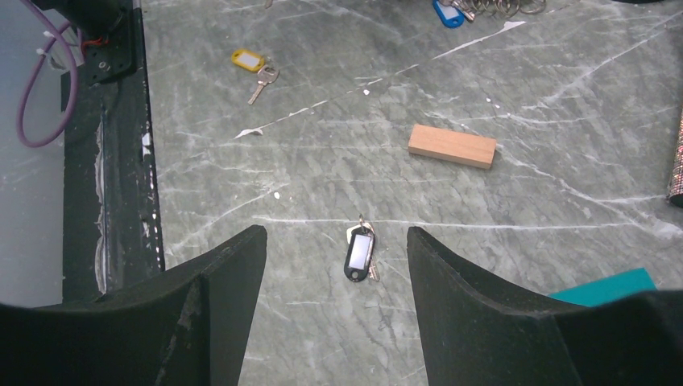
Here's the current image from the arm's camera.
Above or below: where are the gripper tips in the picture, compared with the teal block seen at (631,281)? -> above
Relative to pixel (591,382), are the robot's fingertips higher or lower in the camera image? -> higher
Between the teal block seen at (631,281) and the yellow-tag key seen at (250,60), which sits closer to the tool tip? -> the teal block
